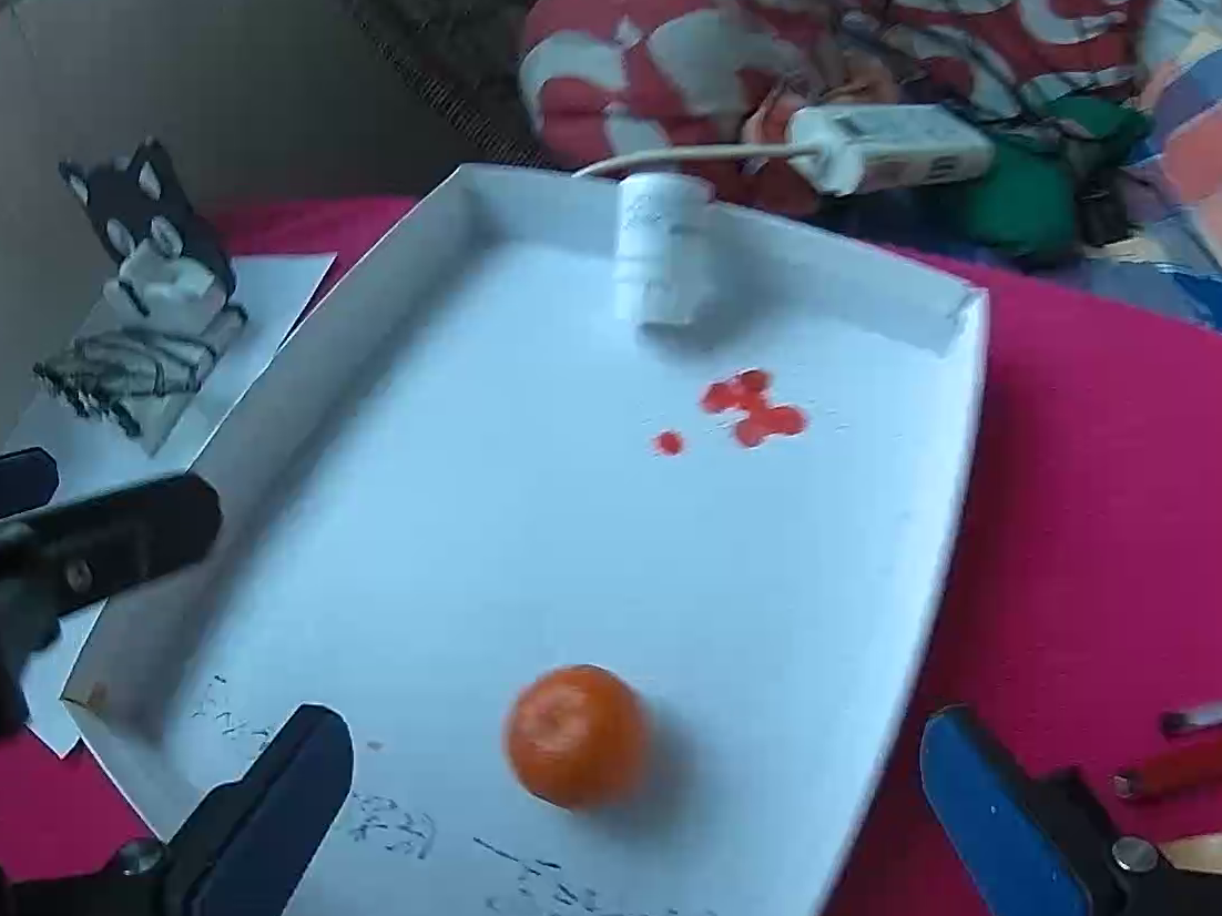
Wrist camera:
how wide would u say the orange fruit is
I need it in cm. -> 4 cm
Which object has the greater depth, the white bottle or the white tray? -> the white bottle
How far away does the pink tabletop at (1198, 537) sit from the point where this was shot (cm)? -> 21 cm
